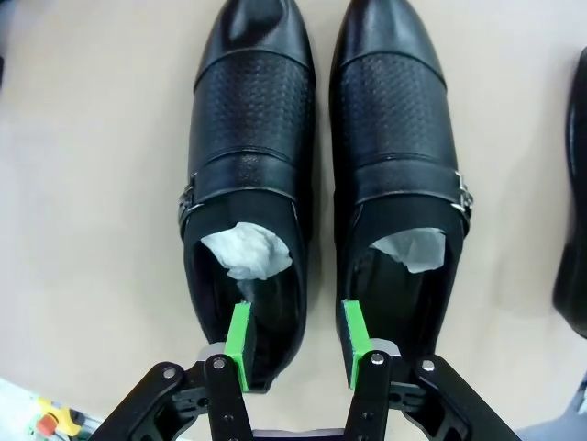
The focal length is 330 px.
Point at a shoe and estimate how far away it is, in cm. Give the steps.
Location: (253, 117)
Edge pixels: (184, 192), (311, 197)
Apparent size = √((311 − 184)² + (197 − 192)²) = 127 px
Physical size ≈ 7.2 cm
Distance from the camera = focal length × physical size ÷ apparent size = 330 × 7.2 ÷ 127 = 18.7 cm
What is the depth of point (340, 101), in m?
0.20
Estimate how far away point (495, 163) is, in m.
0.23
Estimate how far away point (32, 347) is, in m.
0.30
